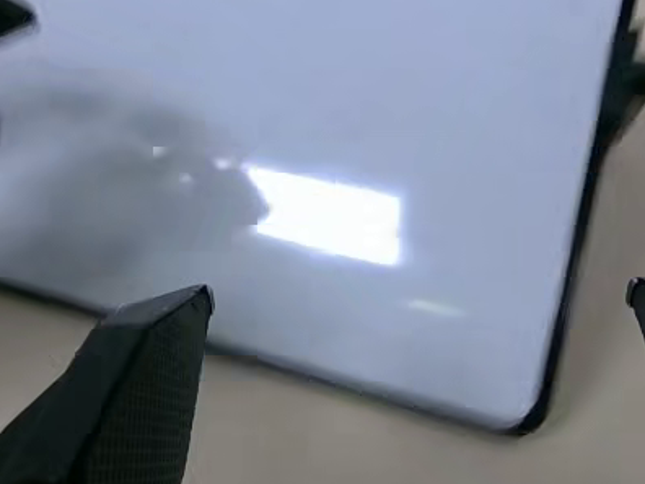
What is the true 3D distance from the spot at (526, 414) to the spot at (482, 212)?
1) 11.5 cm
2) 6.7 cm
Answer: 2) 6.7 cm
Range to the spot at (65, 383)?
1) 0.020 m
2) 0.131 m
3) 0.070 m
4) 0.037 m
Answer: 3) 0.070 m
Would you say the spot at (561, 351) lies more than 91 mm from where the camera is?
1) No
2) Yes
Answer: 2) Yes
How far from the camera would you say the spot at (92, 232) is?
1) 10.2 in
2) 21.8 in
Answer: 1) 10.2 in
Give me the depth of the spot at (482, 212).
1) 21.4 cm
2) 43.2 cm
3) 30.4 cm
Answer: 1) 21.4 cm
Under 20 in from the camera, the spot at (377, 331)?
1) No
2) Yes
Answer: 2) Yes
